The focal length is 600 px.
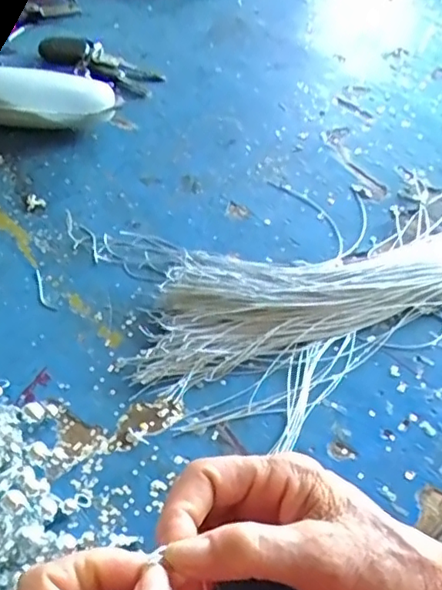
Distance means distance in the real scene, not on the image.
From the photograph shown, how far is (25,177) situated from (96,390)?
0.220 meters

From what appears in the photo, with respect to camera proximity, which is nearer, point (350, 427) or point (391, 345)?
point (350, 427)

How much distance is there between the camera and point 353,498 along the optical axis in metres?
0.246

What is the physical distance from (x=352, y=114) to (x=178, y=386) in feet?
1.143

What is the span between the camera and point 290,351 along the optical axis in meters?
0.379

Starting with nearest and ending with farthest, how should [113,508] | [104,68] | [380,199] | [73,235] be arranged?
[113,508]
[73,235]
[380,199]
[104,68]

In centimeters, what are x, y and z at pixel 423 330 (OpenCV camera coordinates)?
(13.3, 2.4, 40.4)

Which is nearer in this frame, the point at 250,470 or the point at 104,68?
the point at 250,470

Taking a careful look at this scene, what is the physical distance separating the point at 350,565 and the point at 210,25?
2.027 feet

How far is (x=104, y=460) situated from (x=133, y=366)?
6.3 centimetres

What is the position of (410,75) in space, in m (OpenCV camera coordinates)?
(0.191, -0.221, 0.640)

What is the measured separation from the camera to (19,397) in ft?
1.135

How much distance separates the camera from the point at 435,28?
0.721 metres

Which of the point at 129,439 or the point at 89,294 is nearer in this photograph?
the point at 129,439

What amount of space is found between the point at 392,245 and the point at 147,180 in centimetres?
20.0

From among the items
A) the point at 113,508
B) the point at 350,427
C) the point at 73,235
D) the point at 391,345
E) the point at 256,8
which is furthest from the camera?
the point at 256,8

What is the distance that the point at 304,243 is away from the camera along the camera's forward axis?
1.488 feet

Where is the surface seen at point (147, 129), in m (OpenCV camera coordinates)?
(-0.067, -0.148, 0.544)

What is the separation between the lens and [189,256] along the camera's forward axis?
42.6cm

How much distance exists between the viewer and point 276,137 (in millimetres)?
547

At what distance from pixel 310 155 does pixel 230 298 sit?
0.201m

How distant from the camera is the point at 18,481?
294mm

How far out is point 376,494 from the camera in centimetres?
32.4
